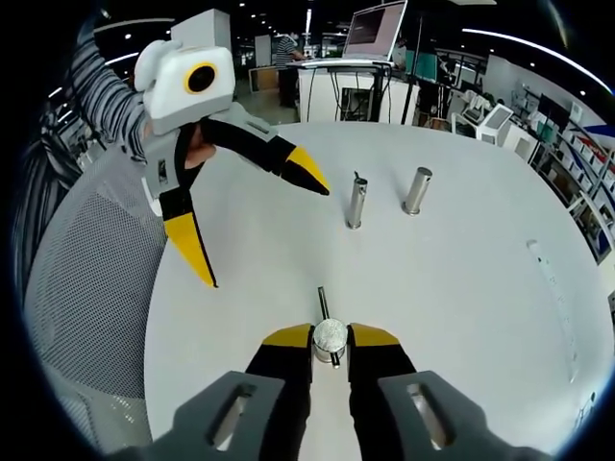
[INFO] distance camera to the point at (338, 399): 123mm
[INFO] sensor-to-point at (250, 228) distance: 235mm
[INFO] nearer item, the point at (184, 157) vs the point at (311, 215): The point at (184, 157)
